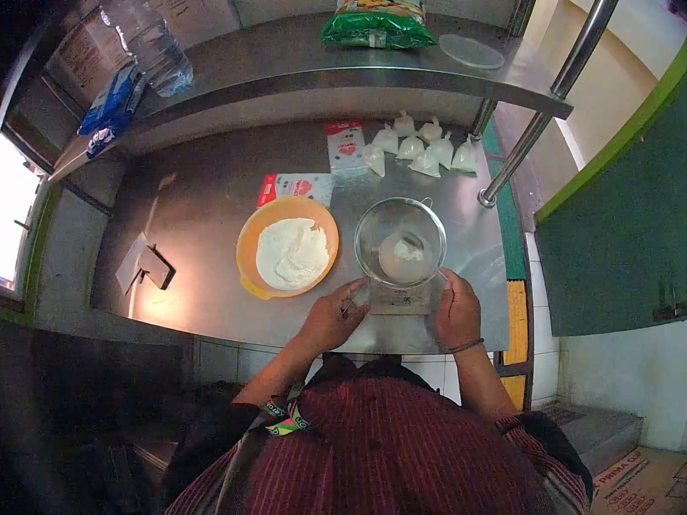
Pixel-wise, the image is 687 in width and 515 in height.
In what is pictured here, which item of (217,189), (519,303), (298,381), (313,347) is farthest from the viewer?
(519,303)

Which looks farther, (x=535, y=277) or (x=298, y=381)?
(x=535, y=277)

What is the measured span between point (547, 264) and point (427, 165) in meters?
1.161

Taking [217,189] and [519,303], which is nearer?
[217,189]

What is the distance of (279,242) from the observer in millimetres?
609

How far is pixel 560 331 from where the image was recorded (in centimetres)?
109.4

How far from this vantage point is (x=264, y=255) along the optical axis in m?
0.596

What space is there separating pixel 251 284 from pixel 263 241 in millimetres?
124

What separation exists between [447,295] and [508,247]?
122.4 centimetres

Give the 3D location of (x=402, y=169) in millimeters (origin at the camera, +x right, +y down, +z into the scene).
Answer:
(159, -244, 685)

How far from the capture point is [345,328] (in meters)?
0.448

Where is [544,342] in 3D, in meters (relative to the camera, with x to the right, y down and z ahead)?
(1.144, 0.483, 1.131)

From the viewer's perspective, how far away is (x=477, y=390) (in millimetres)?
357

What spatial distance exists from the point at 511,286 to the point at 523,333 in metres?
0.282

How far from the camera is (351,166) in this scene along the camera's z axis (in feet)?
2.266

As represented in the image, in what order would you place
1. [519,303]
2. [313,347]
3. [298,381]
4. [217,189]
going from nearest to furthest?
[298,381] → [313,347] → [217,189] → [519,303]

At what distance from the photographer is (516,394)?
1097mm

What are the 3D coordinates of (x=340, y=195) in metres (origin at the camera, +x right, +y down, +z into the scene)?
(-0.010, -0.163, 0.684)

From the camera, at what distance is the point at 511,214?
1.402 metres

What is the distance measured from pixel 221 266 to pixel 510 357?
143.3 cm

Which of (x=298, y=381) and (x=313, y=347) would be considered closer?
(x=298, y=381)

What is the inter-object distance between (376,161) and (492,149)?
56.44 inches

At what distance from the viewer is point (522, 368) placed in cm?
114.1
